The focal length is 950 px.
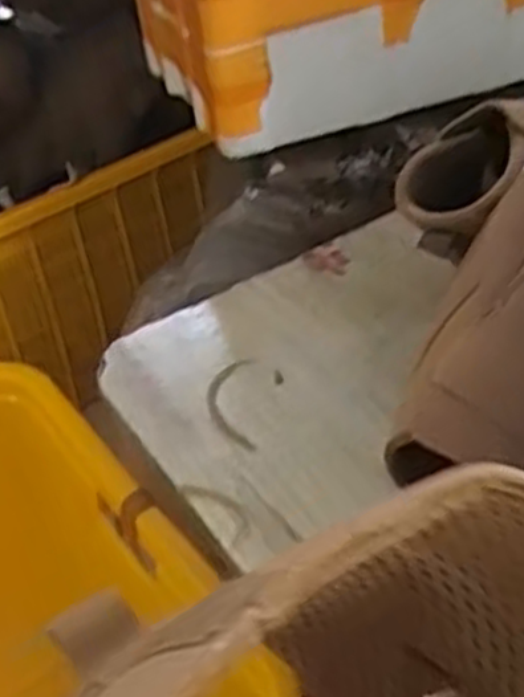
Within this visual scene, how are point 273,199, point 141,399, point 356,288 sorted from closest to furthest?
point 141,399 < point 356,288 < point 273,199

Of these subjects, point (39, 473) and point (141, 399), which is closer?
point (141, 399)

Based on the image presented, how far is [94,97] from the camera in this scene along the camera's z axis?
119.0cm

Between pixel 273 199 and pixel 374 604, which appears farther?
pixel 273 199

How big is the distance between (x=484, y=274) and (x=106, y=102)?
80.4cm

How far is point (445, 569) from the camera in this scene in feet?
0.790

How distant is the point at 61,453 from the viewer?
38.83 inches

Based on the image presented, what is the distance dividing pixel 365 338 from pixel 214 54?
0.272 meters

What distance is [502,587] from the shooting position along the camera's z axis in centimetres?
23.5

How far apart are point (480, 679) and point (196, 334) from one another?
1.525ft

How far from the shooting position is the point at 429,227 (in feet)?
1.958

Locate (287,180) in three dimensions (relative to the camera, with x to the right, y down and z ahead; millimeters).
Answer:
(25, -166, 928)

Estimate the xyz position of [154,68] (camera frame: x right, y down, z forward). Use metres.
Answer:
(-0.118, -0.309, 1.025)

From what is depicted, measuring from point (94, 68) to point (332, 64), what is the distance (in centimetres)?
44.3

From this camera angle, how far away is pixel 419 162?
2.057ft

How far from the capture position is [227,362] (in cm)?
67.5

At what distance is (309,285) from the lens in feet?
2.407

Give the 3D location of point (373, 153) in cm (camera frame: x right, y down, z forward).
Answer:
(10.7, -18.9, 90.3)

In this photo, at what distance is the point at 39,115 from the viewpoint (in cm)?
116.2

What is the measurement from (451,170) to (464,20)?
26.9cm

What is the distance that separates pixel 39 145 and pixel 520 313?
2.861 ft

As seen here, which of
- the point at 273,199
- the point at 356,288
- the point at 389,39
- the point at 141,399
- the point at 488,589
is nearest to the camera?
the point at 488,589
